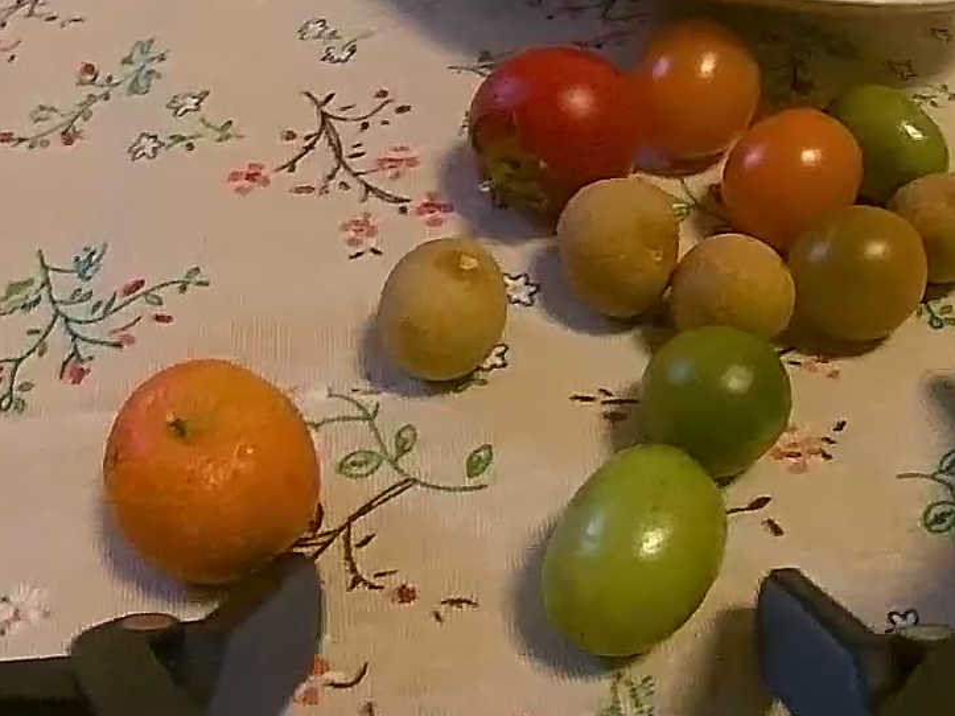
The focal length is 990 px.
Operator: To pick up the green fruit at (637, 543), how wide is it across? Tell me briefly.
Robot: Around 26 millimetres, I'd say.
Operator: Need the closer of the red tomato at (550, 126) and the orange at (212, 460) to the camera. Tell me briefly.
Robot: the orange
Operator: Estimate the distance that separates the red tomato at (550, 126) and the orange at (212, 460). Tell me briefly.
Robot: Around 101 millimetres.
